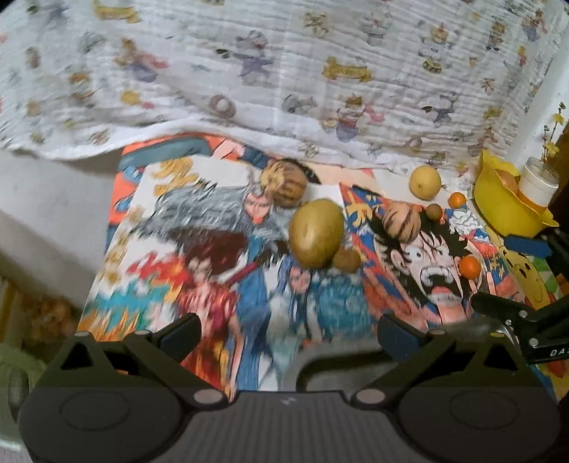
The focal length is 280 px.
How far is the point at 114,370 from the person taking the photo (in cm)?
6.1

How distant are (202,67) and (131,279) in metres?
0.265

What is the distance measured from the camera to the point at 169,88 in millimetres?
312

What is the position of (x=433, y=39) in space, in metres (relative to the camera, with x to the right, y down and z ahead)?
(0.209, -0.279, 0.282)

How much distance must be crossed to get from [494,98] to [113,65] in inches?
24.01

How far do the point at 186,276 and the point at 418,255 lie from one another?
0.280 metres

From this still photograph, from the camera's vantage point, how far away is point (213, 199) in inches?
12.02

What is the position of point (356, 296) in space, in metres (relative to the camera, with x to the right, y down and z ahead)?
(0.073, 0.065, 0.267)

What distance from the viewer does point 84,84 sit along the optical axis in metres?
0.264

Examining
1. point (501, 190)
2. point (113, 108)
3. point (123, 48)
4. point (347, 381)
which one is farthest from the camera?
point (501, 190)

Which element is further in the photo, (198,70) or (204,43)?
(198,70)

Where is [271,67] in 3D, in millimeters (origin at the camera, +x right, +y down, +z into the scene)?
(-18, -209, 308)

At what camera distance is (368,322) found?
24.9cm

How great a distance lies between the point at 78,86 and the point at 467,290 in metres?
0.601

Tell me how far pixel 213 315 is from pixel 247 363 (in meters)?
0.048

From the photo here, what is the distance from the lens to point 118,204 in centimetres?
26.5

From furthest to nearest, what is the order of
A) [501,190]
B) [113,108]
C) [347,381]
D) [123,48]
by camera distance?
[501,190]
[113,108]
[123,48]
[347,381]

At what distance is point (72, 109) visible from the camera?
0.921 ft

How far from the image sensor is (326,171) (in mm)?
405

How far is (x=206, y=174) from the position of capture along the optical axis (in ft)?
1.053

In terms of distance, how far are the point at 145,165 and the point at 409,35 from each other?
0.388m

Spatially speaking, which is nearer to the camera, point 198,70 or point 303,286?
point 303,286

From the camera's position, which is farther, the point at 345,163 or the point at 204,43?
the point at 345,163
